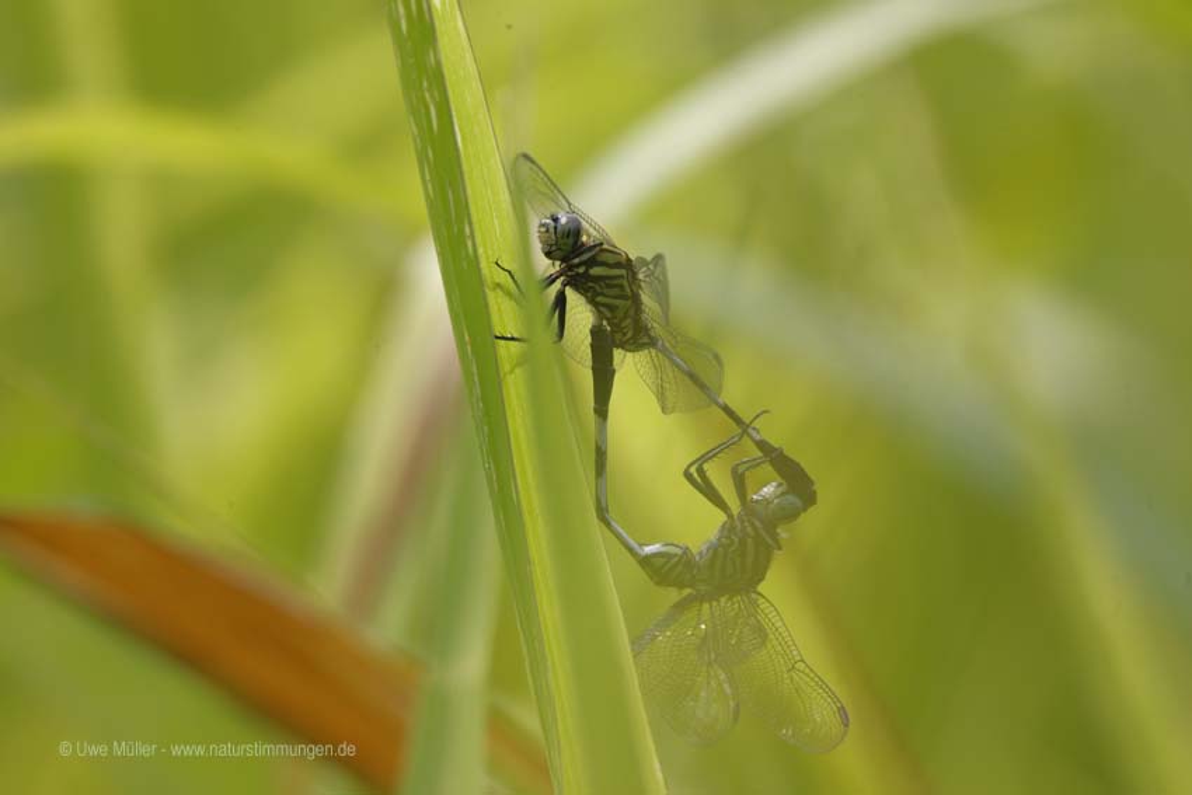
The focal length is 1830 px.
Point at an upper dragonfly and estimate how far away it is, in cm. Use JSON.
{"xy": [616, 299], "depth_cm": 26.1}
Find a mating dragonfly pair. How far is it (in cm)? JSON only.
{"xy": [742, 548], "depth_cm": 23.9}
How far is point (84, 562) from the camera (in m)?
0.312
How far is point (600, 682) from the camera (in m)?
0.191
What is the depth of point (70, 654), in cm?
34.4
